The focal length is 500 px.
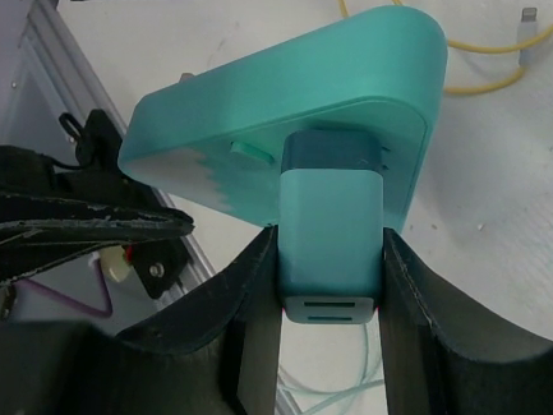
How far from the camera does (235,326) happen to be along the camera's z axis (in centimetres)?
8.1

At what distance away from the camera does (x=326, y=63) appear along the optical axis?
0.13 meters

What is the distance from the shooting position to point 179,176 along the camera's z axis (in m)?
0.20

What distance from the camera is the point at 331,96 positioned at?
0.13 meters

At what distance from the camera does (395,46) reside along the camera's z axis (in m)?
0.12

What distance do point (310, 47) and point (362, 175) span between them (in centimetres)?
4.2

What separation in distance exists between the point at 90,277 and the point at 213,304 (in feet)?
1.80

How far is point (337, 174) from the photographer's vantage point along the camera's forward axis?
12.6 cm

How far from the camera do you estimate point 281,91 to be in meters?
0.14

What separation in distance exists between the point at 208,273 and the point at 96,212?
1.047 feet

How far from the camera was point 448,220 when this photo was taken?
28.6 cm

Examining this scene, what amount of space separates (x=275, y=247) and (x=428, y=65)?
0.06 metres

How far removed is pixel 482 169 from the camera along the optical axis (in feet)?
0.88

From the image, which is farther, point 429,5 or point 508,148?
point 429,5

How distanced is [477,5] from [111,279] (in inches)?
17.56

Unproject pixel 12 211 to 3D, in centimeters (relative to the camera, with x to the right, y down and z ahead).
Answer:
(-6.2, 0.1, 12.7)

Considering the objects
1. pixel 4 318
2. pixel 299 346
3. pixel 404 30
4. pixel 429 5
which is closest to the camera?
pixel 299 346

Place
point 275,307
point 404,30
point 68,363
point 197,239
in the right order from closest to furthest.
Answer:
point 68,363
point 275,307
point 404,30
point 197,239

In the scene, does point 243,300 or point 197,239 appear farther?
point 197,239

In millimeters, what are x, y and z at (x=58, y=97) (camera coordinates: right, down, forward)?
(-249, -127, 600)

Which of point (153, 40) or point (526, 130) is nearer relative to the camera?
point (526, 130)

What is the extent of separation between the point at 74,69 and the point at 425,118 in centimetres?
53.0

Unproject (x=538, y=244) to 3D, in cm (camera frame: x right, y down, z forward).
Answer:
(13.8, 2.0, 25.1)
